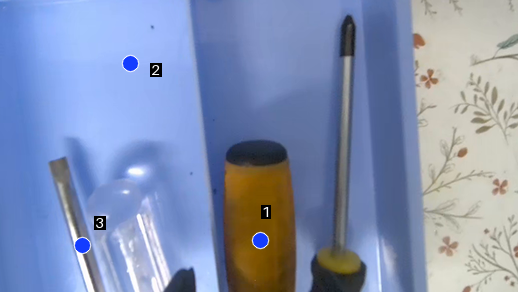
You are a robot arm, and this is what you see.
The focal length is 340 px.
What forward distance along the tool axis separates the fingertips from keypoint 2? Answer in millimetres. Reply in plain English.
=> Around 39 millimetres to go.
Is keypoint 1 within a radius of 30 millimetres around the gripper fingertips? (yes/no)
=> yes
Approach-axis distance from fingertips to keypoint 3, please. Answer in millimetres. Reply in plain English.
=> About 13 millimetres, forward only.
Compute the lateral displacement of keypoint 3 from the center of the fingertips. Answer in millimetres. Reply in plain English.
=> From here, 52 millimetres left.
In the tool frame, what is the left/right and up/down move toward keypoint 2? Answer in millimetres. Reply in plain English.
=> Adjust 38 millimetres left and 48 millimetres up.
